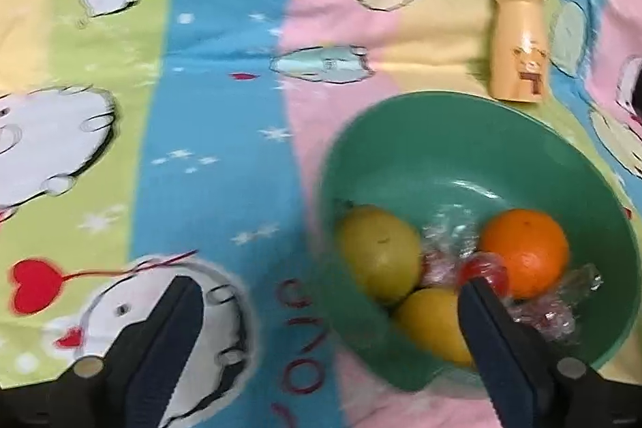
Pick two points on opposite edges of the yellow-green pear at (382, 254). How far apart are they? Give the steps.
Physical size ≈ 5.7 cm
Opposite edges: (344, 216), (416, 287)
Size in pixels = √((416 − 344)² + (287 − 216)²) = 101 px
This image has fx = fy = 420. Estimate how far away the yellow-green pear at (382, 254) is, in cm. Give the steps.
Distance from the camera = focal length × physical size ÷ size in pixels = 420 × 5.7 ÷ 101 = 23.7 cm
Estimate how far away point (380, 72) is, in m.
0.449
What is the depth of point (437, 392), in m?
0.209
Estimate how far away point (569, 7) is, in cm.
48.5
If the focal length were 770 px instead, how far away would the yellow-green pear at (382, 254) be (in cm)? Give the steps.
Distance from the camera = focal length × physical size ÷ size in pixels = 770 × 5.7 ÷ 101 = 43.5 cm
